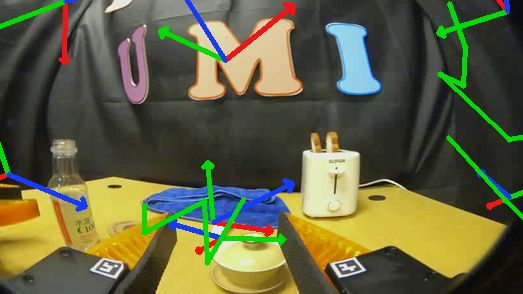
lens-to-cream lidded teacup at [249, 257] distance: 19.7 cm.
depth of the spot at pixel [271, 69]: 62.9 cm.
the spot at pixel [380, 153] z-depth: 64.4 cm.
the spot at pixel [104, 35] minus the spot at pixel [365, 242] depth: 19.3 cm.
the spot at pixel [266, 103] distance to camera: 64.8 cm.
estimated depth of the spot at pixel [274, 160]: 68.5 cm.
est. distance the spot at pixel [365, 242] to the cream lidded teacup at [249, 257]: 24.6 cm.
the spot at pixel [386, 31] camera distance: 59.2 cm.
